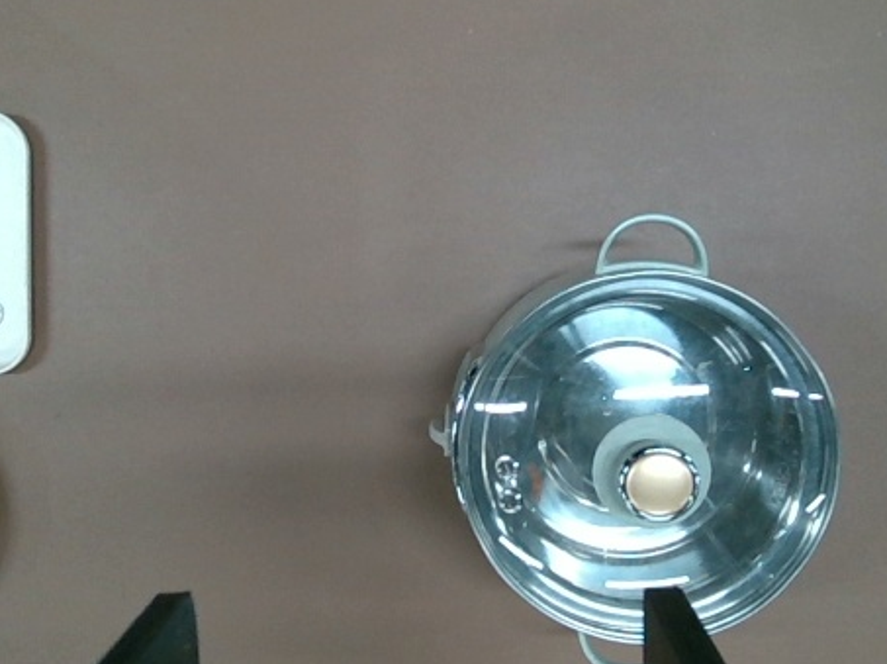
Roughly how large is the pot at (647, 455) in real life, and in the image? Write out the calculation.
Real size: about 24.8 cm
Edge pixels: (509, 310), (777, 593)
Size in pixels = sqrt((777 - 509)^2 + (593 - 310)^2) = 390 px
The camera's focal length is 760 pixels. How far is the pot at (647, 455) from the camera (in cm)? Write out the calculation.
Depth = focal length * real size / size in pixels = 760 * 24.8 / 390 = 48.3 cm
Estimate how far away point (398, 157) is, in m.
0.61
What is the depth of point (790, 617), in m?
0.61
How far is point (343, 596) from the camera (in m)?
0.64
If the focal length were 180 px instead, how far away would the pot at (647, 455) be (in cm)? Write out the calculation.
Depth = focal length * real size / size in pixels = 180 * 24.8 / 390 = 11.4 cm
